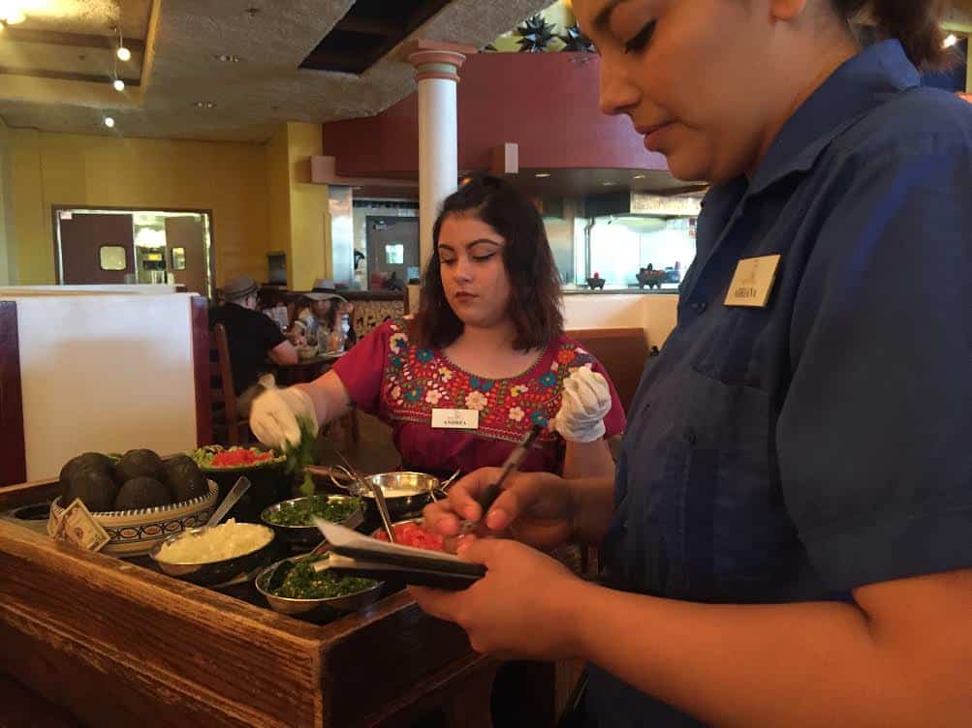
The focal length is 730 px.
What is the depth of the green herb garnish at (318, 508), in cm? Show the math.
Edge pixels: (261, 516), (363, 506)
Actual size ≈ 18.1 cm
Size in pixels = sqrt((363 - 261)^2 + (516 - 506)^2) = 102 px
Distance = focal length * actual size / size in pixels = 730 * 18.1 / 102 = 129.5 cm
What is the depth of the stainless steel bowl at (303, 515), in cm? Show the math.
Edge pixels: (262, 523), (364, 510)
Actual size ≈ 16.7 cm
Size in pixels = sqrt((364 - 262)^2 + (523 - 510)^2) = 103 px
Distance = focal length * actual size / size in pixels = 730 * 16.7 / 103 = 118.4 cm
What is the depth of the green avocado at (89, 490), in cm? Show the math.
Edge pixels: (62, 490), (117, 490)
Actual size ≈ 9.0 cm
Size in pixels = 117 - 62 = 55 px
Distance = focal length * actual size / size in pixels = 730 * 9.0 / 55 = 119.5 cm
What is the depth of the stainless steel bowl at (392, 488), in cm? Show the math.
Edge pixels: (335, 485), (440, 481)
Actual size ≈ 21.5 cm
Size in pixels = sqrt((440 - 335)^2 + (485 - 481)^2) = 105 px
Distance = focal length * actual size / size in pixels = 730 * 21.5 / 105 = 149.5 cm
